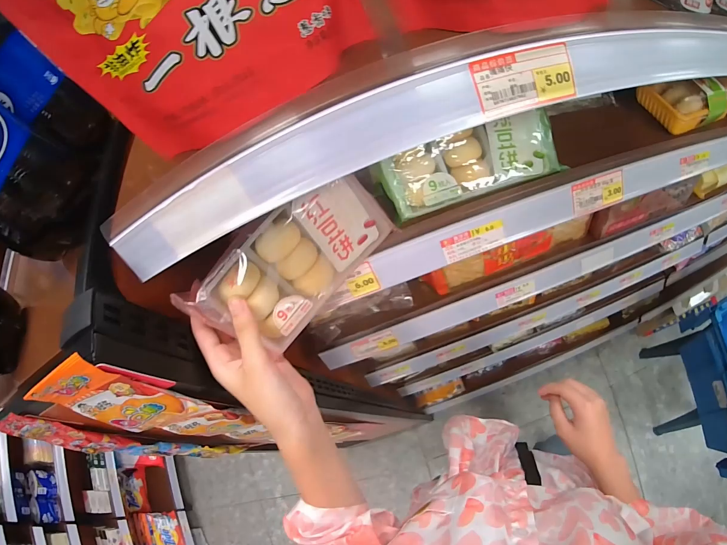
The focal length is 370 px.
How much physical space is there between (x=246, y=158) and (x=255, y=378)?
157mm

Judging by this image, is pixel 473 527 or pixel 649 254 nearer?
pixel 473 527

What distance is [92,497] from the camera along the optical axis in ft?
3.510

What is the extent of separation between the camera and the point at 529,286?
19.81 inches

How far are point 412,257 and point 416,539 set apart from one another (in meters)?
0.260

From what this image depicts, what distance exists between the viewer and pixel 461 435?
1.743 ft

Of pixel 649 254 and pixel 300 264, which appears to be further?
pixel 649 254

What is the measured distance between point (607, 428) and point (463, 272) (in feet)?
0.953

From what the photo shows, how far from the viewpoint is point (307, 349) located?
60.0 centimetres

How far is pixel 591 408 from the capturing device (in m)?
0.356

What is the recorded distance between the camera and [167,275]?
25.6cm

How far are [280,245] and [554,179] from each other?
0.846 feet

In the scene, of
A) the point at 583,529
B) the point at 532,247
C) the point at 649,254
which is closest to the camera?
the point at 583,529

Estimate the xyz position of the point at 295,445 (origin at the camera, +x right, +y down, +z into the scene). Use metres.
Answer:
(-0.056, 0.137, 0.269)

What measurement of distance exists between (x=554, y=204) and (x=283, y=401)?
0.306 meters

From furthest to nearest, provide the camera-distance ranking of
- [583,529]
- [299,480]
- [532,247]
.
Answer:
[532,247] > [299,480] > [583,529]

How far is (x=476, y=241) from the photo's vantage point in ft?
1.134

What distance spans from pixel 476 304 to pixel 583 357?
1.079 m

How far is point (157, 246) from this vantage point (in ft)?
0.753

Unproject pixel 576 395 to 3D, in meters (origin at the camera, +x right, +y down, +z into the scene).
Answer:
(0.255, 0.142, 0.369)

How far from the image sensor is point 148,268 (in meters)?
0.239

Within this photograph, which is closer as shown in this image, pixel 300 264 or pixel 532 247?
pixel 300 264

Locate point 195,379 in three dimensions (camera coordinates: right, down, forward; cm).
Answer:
(-14.3, 8.7, 27.9)
